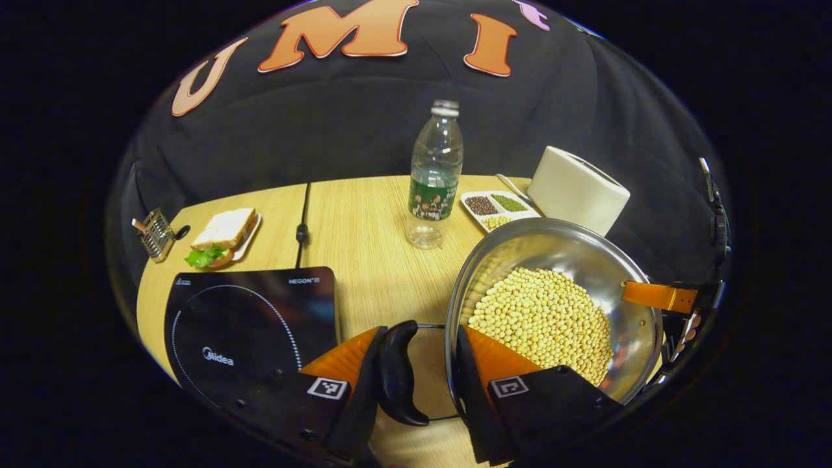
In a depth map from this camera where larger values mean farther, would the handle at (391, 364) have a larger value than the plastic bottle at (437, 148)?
No.

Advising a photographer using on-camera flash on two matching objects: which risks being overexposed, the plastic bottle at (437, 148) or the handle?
The handle.

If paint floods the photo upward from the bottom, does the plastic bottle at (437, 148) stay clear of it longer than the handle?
Yes.

